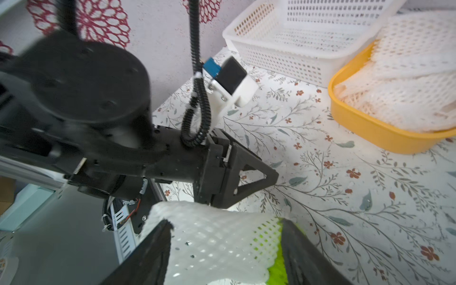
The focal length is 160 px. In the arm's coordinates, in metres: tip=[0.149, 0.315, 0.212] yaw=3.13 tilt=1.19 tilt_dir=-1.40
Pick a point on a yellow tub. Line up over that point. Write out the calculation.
Yellow tub: pixel (398, 140)
Going straight down, the gripper lands at: (279, 259)
Error right in the picture ≈ 0.190 m
Error up in the picture ≈ 0.119 m
Picture right, in the arm's axes = (cos(yaw), sin(yaw)) = (cos(3.13), sin(3.13)) = (-1.000, 0.012)
Picture up, in the arm's axes = (-sin(yaw), cos(yaw)) = (-0.012, -1.000)
Move = error right × picture right + error up × picture up = 0.190 × (-1.000, 0.012) + 0.119 × (-0.012, -1.000) = (-0.191, -0.117) m
Target = tip + move = (0.149, 0.315) + (-0.191, -0.117) = (-0.042, 0.198) m
Distance to move = √((-0.191)² + (-0.117)²) = 0.224 m
Lined up already (within 0.02 m)? 0.224 ≥ 0.02, so no
